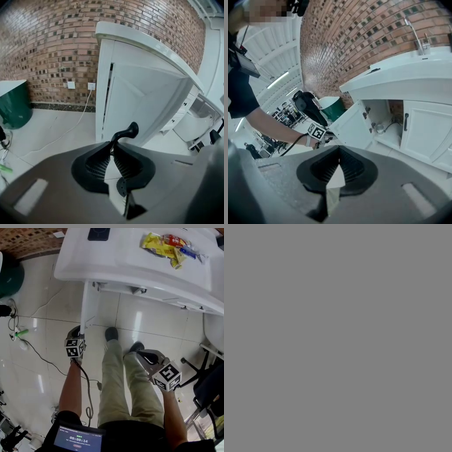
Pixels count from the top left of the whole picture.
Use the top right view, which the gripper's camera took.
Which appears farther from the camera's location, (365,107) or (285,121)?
(285,121)

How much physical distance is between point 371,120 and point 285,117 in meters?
6.19

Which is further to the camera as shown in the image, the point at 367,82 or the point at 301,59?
the point at 301,59

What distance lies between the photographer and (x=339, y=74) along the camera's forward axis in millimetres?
1119

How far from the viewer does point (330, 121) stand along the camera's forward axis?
179.4 cm

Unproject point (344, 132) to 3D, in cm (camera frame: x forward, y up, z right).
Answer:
(44.1, -14.3, 3.2)

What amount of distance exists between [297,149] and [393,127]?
2512 millimetres

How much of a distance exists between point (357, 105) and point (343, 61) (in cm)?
81.4

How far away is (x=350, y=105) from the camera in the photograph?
162.8 centimetres

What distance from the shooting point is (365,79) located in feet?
0.84

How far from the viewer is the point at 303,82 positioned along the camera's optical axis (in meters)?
4.39

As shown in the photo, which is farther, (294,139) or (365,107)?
(365,107)

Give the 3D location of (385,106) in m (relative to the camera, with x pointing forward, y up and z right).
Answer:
(0.700, 0.068, 0.540)

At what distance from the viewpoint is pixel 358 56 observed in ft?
2.10

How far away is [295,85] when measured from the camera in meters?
4.89

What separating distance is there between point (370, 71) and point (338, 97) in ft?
4.05

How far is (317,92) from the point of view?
319.1 cm

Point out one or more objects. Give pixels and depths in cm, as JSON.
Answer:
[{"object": "cabinet door", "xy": [353, 126], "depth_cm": 46.7}]
